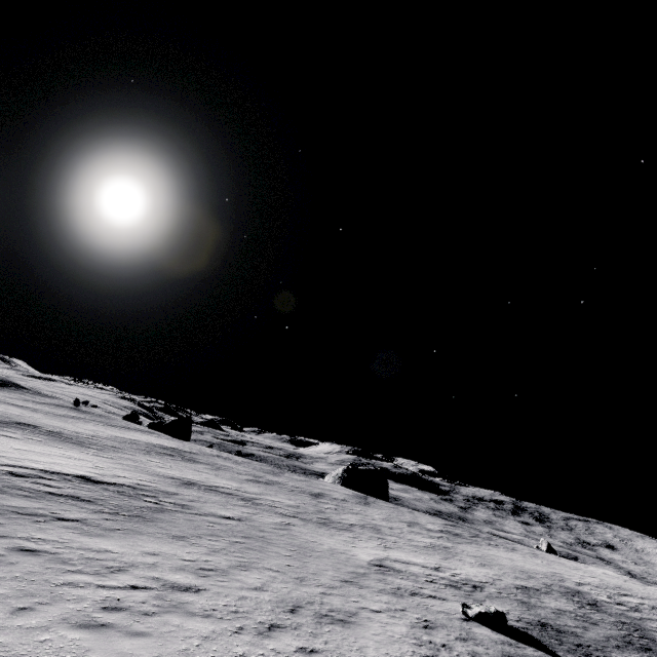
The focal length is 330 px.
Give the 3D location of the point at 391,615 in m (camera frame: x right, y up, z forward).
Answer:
(1.95, -8.84, 10.12)

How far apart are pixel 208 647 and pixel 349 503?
38.9m

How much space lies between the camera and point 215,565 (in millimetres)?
10406

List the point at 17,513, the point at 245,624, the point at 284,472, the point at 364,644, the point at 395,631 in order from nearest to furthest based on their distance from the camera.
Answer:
the point at 245,624 → the point at 364,644 → the point at 395,631 → the point at 17,513 → the point at 284,472

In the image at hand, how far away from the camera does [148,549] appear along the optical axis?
33.4 ft

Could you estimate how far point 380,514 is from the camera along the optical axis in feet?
124

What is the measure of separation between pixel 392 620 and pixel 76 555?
29.3ft

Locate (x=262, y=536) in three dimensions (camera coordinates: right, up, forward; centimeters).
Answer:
(-316, -993, 1569)

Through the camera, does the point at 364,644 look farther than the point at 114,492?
No

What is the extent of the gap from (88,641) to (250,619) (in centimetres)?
345

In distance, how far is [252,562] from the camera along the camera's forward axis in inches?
459

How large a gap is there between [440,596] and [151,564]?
1161cm

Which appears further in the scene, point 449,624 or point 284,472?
point 284,472

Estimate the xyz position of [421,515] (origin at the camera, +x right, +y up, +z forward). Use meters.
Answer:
(13.33, -26.88, 47.12)

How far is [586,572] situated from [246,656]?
132ft

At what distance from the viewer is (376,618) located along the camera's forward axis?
956 cm

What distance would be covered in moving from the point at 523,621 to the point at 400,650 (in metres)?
9.06

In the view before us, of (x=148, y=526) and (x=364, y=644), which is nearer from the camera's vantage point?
(x=364, y=644)

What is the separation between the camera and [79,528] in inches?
410

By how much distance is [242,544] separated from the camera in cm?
1349

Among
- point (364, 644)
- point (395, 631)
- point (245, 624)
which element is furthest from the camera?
point (395, 631)

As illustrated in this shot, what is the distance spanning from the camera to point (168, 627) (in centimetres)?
631

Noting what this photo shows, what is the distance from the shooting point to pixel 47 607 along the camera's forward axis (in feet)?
19.5
